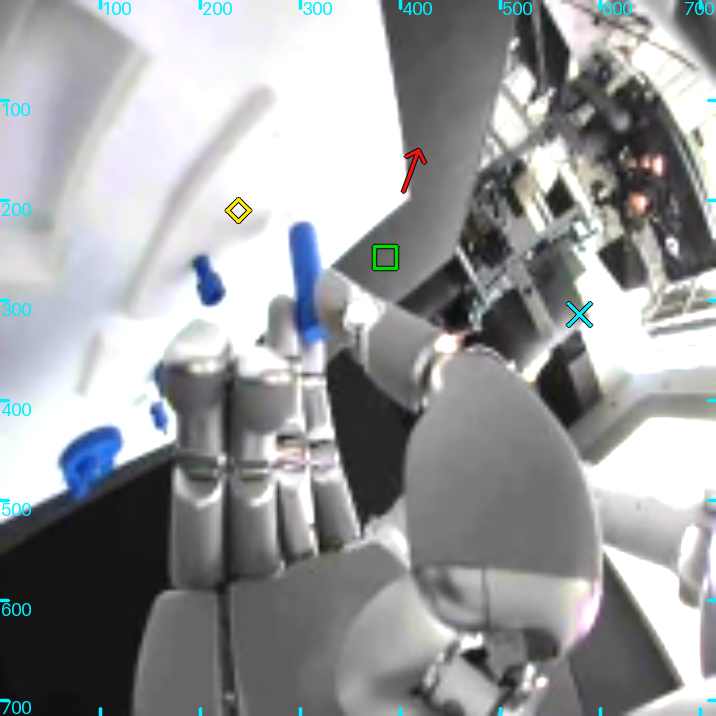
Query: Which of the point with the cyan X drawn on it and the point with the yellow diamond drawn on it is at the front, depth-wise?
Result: the point with the yellow diamond drawn on it
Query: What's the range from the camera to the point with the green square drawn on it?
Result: 33.1 centimetres, roughly.
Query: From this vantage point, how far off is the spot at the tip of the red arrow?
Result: It's 17.2 centimetres away.
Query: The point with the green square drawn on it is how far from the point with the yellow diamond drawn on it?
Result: My estimate is 23.9 centimetres.
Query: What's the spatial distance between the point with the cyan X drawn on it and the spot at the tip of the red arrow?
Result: It comes to 125.1 centimetres.
